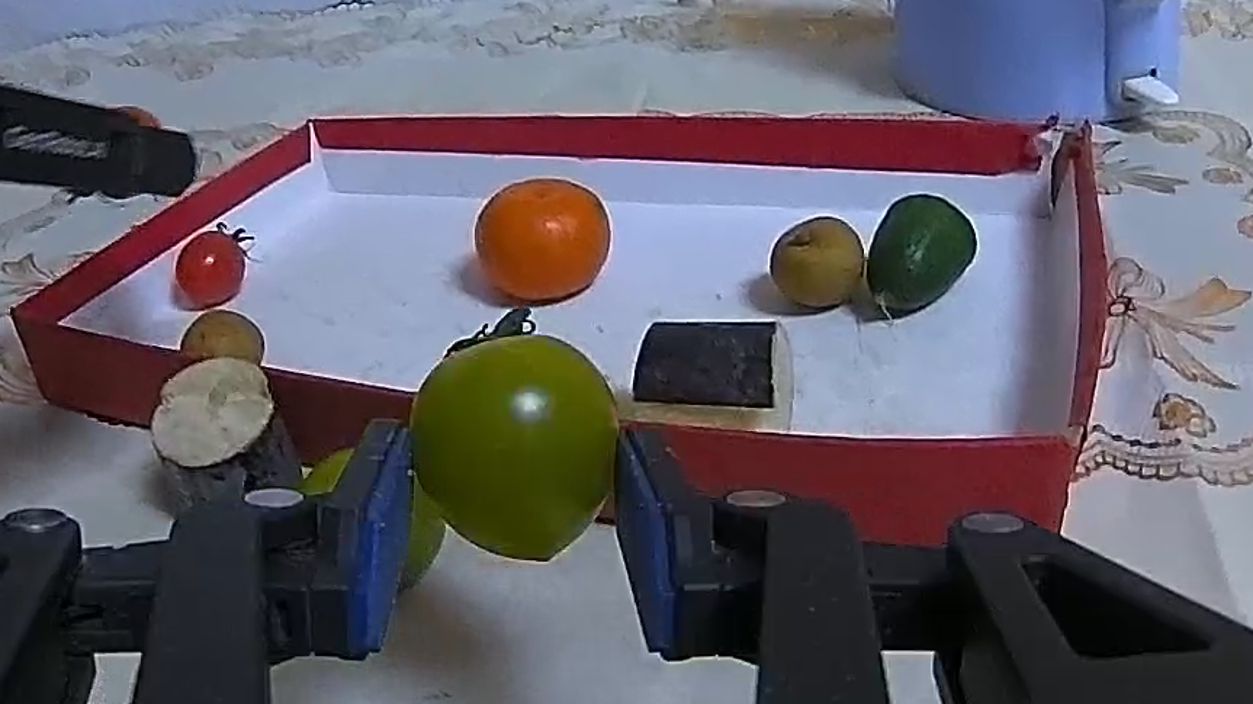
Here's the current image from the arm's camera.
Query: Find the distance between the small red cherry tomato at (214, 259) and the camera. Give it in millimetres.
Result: 388 mm
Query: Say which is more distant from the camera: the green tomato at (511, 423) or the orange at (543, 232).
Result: The orange
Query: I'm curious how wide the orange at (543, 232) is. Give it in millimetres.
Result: 44 mm
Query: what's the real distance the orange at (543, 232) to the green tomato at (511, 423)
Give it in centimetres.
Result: 21.3 cm
